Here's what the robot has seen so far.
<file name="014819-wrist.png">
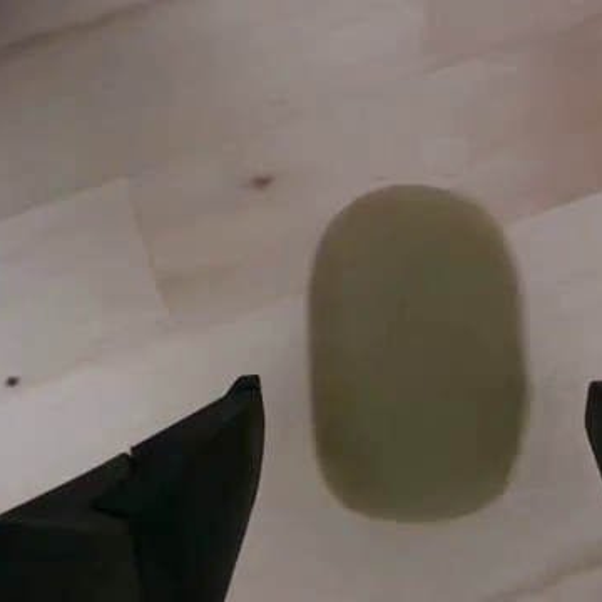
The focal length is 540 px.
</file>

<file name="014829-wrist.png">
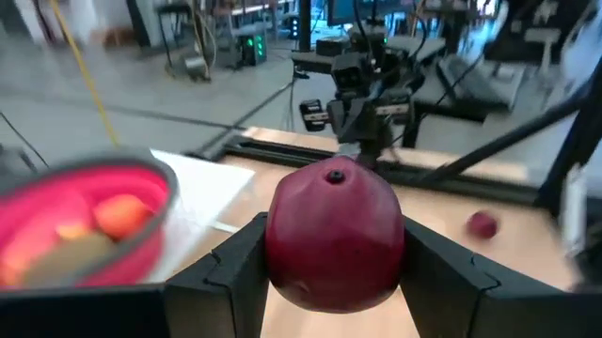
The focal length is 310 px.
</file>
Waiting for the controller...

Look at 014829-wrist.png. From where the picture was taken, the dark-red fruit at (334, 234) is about 82 mm away.
